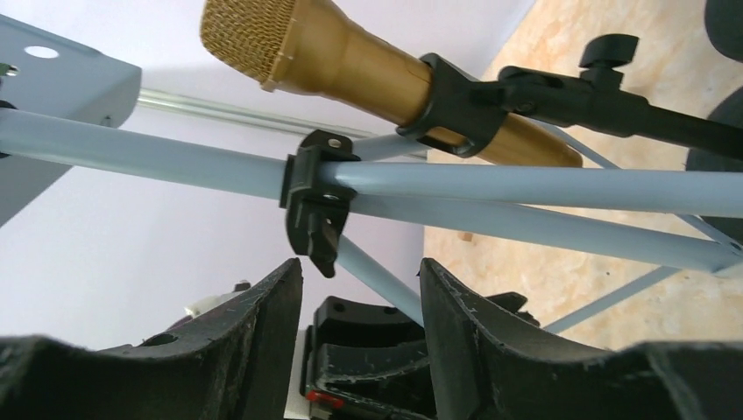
The clipped gold microphone near (350, 61) vs. the black clamp near (317, 197): which is closer to the gripper fingertips?
Answer:
the black clamp
Which side of the thin leg tube near (385, 284) are the jaws on in the picture, left or right?
Answer:
left
Assuming the clipped gold microphone near (350, 61) stays put, should the thin leg tube near (385, 284) be carried down or up in the picture to reach it?
Answer:
up
